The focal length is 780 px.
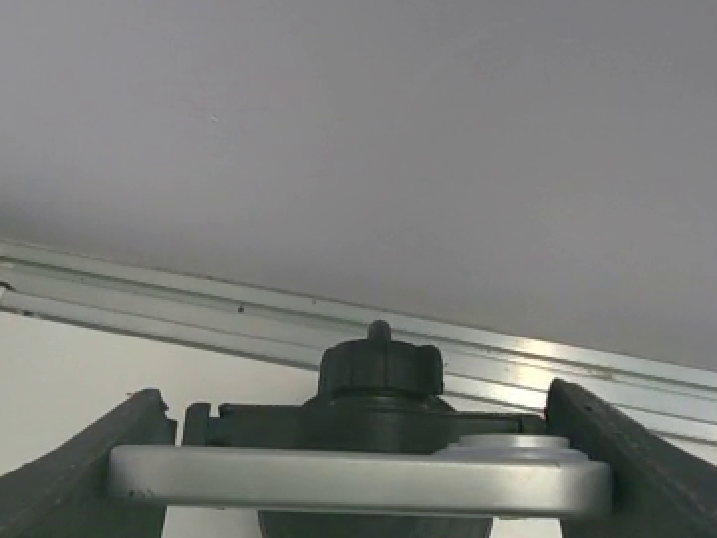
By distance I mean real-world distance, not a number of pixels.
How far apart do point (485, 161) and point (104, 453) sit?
0.727 feet

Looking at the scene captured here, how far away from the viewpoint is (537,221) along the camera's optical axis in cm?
33.4

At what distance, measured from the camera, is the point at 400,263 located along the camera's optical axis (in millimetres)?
400

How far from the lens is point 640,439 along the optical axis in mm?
111

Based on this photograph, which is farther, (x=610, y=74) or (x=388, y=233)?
(x=388, y=233)

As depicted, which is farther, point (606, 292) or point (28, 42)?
point (606, 292)

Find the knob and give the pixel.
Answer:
(376, 364)

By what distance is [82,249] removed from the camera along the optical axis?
48.0 centimetres

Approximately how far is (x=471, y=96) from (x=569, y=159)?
0.05m

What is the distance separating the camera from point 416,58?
25.8cm

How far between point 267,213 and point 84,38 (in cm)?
12.5

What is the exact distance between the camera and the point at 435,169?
0.32 metres

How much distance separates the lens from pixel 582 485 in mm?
108

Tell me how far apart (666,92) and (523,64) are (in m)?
0.05

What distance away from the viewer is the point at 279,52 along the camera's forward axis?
0.27 metres

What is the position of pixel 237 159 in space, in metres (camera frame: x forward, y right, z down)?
(0.342, -0.053, -0.047)

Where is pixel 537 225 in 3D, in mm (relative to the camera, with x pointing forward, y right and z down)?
(338, 78, -19)

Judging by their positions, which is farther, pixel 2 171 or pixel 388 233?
pixel 2 171
